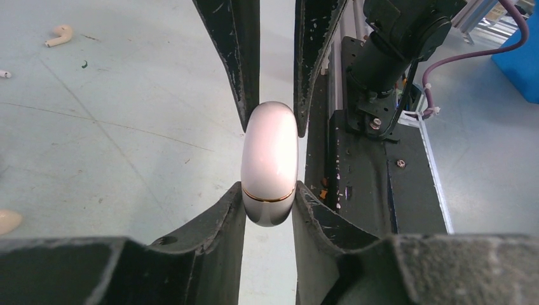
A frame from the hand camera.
> Is the beige stemmed earbud right of the gripper or left of it?
Left.
> Give the straight-line distance between the charging case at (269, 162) and the tool tip. Report lengths in m. A rough figure will do.
About 0.05 m.
> Compute the distance along the gripper's forward axis from the finger tips to the beige stemmed earbud. Report lengths in m. A rough figure will do.
Approx. 0.21 m.
